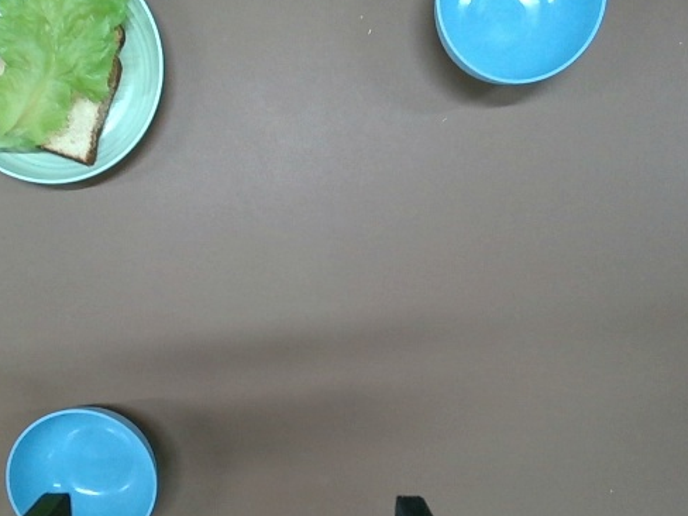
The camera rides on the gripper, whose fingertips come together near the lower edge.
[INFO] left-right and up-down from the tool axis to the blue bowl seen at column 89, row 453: 17 centimeters left, then 12 centimeters down
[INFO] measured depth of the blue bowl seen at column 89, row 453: 53 centimeters
